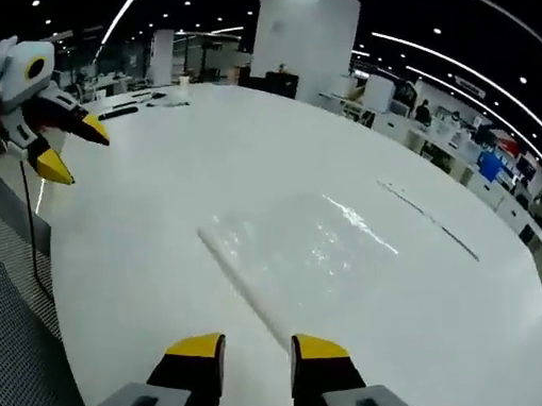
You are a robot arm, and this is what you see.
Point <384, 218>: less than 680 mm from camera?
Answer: yes
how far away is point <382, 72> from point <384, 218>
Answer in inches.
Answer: around 160.0 in
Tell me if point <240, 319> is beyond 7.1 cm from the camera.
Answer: yes
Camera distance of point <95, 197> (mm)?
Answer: around 264 mm
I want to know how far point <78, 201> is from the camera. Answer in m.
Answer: around 0.248 m
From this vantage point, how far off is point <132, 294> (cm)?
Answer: around 16.4 cm
